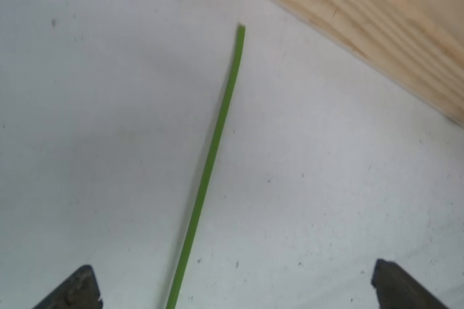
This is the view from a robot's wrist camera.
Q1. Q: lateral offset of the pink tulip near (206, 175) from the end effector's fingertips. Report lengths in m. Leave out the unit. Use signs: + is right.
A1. -0.013

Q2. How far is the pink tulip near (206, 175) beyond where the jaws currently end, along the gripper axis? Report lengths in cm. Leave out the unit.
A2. 7.2

